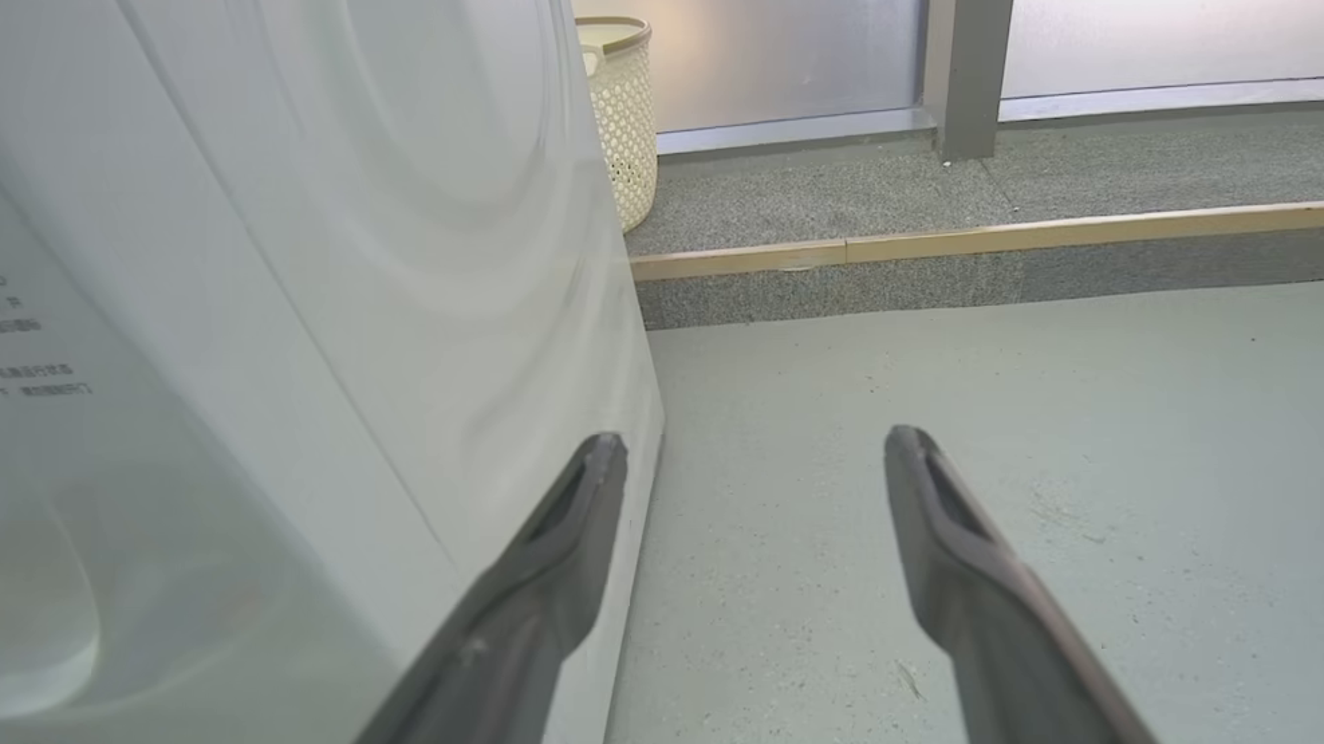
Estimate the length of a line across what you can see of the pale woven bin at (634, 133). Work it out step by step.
Actual size: about 26.2 cm
Opposite edges: (611, 16), (650, 208)
Apparent size = sqrt((650 - 611)^2 + (208 - 16)^2) = 196 px
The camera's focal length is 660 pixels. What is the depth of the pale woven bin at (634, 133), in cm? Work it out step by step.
Depth = focal length * actual size / apparent size = 660 * 26.2 / 196 = 88.2 cm
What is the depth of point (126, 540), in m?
0.213
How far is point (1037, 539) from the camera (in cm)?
64.2
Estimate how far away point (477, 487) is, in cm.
34.3
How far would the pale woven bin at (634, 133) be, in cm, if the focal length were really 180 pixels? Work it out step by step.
Depth = focal length * actual size / apparent size = 180 * 26.2 / 196 = 24.1 cm
